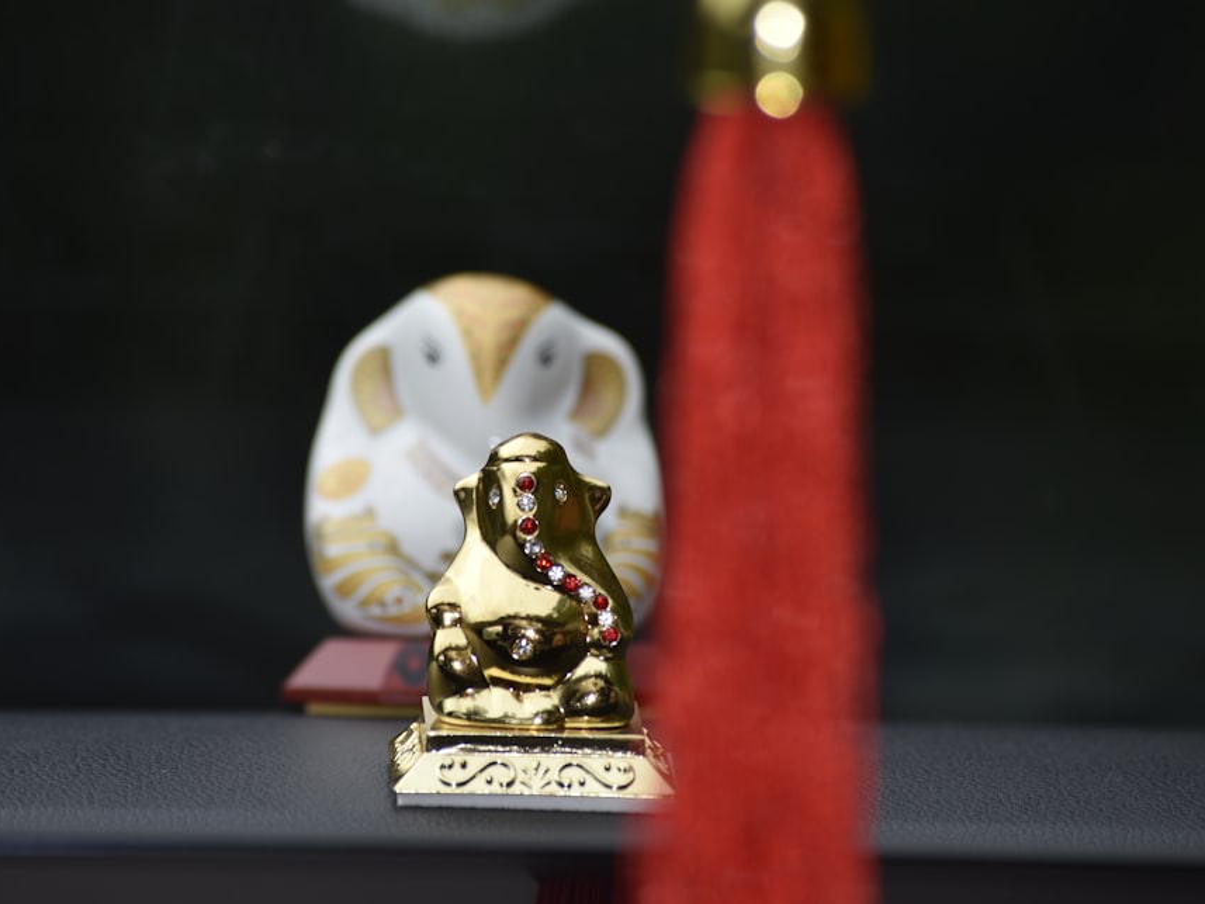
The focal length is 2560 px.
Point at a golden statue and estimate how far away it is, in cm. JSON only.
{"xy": [529, 653], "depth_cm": 44.0}
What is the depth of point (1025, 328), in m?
0.637
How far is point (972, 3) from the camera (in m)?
0.617
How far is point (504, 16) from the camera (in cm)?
62.4
